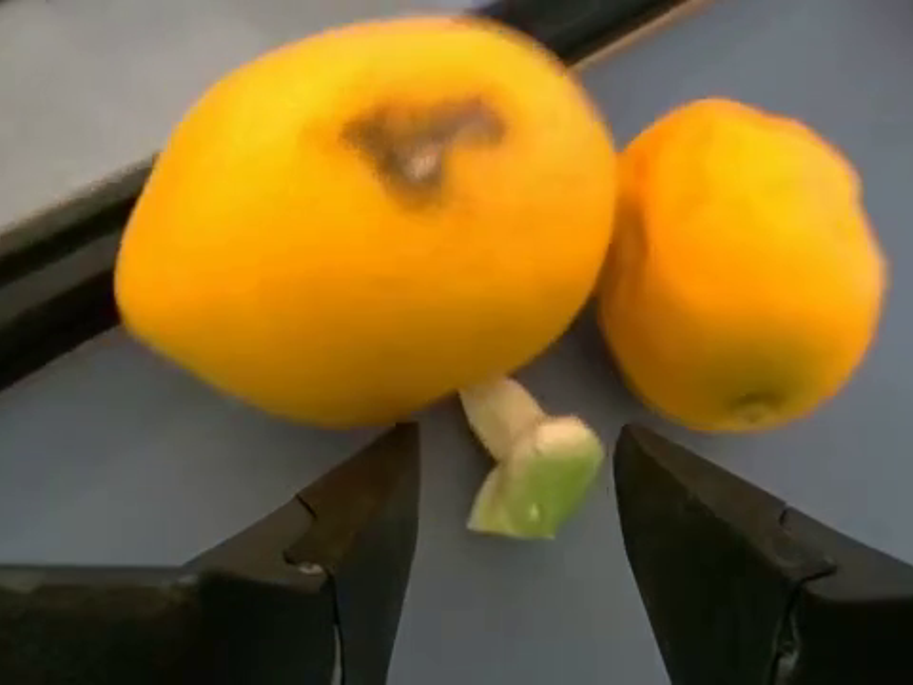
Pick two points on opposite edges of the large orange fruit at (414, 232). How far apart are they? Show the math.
Real size: about 6.9 cm
Edges: (180, 124), (578, 309)
Size in the image = sqrt((578 - 180)^2 + (309 - 124)^2) = 439 px
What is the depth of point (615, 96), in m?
0.192
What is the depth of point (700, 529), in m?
0.072
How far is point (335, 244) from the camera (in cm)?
7.9
